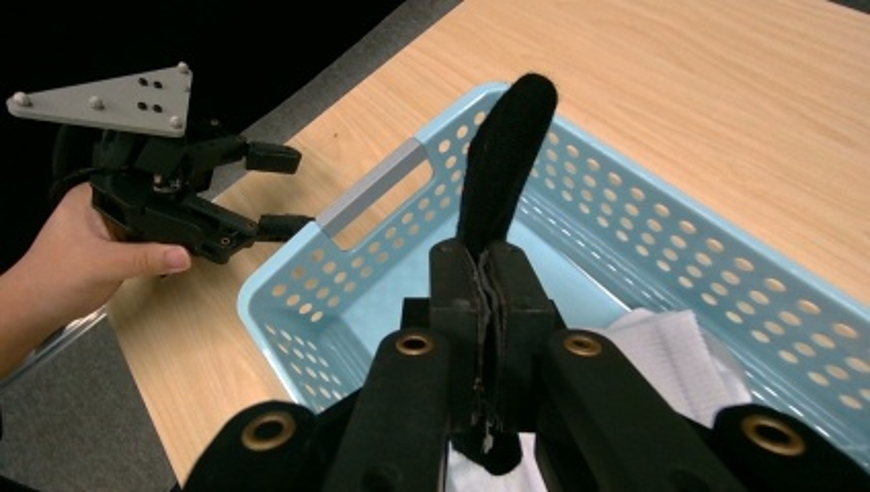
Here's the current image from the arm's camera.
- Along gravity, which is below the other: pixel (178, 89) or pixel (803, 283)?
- Pixel (803, 283).
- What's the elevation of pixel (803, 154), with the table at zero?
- 0.0 in.
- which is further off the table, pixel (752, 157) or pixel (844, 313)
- Pixel (844, 313).
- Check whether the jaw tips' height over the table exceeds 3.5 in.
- Yes.
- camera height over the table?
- 11.5 in.
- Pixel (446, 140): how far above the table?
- 2.8 in.
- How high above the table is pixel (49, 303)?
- 3.3 in.
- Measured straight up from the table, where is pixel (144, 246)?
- 3.4 in.
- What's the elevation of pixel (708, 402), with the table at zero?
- 1.2 in.
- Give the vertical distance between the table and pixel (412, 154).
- 3.2 in.
